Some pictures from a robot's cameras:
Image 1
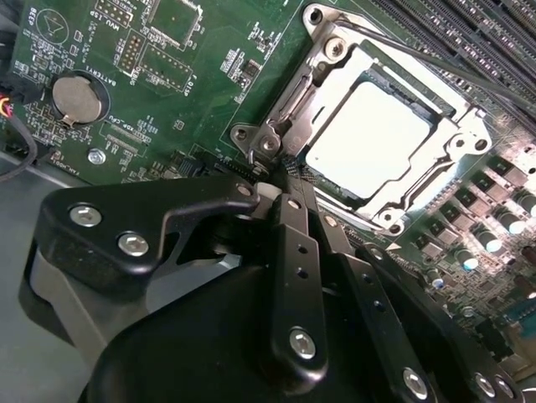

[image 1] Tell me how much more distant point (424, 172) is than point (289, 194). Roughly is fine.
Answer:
3 centimetres
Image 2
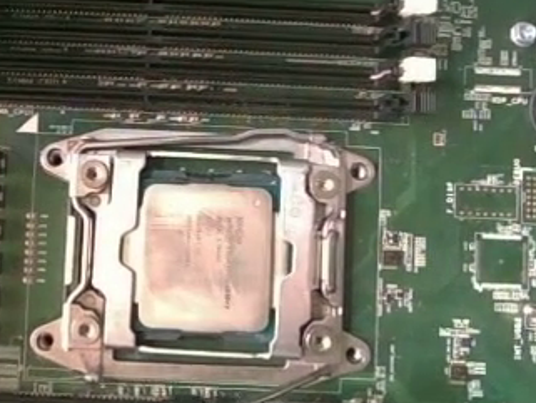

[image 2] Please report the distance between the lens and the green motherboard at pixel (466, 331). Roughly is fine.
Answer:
22 centimetres
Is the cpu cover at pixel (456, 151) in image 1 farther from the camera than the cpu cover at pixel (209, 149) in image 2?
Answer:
No
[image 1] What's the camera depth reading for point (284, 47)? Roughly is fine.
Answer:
13 centimetres
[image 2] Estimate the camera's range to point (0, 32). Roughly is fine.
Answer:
19 centimetres
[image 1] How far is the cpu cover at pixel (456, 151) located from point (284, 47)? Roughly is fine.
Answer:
9 centimetres
